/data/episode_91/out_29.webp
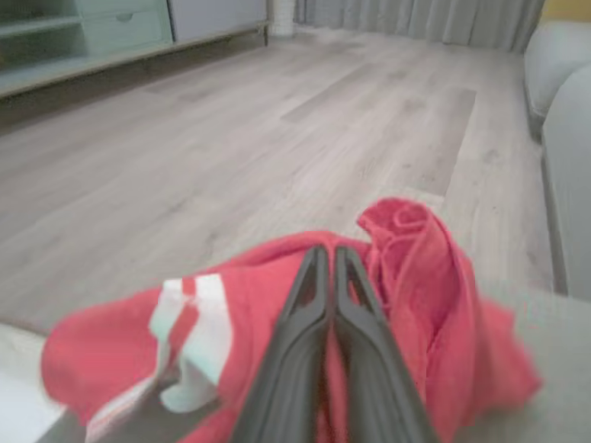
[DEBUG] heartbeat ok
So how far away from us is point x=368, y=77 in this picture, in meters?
2.09 metres
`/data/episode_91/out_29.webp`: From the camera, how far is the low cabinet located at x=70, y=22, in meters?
1.49 metres
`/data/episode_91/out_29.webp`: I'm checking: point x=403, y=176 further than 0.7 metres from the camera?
yes
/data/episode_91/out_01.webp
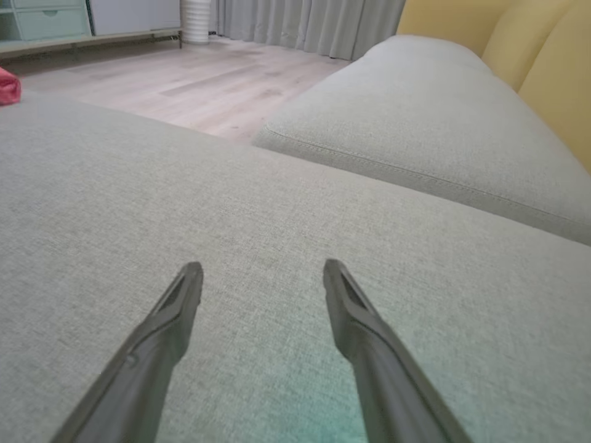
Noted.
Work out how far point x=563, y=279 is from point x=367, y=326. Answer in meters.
0.22 metres
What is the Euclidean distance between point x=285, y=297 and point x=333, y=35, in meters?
3.69 metres
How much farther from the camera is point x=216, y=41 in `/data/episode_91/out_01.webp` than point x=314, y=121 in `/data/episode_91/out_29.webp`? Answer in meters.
1.72 metres
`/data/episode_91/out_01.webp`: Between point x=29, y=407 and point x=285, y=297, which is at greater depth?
point x=285, y=297
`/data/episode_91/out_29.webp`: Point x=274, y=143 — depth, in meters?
1.37 metres
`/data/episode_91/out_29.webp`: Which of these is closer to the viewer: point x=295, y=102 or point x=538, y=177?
point x=538, y=177
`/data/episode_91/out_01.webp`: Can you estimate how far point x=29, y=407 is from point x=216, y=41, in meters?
3.82 metres
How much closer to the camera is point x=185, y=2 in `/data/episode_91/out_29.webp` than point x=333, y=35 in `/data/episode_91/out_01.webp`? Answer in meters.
1.37 metres
